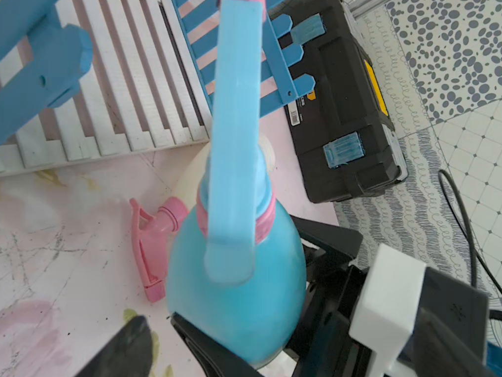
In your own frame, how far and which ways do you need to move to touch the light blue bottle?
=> Left: 1.7 cm, up: 2.6 cm and forward: 0.8 cm.
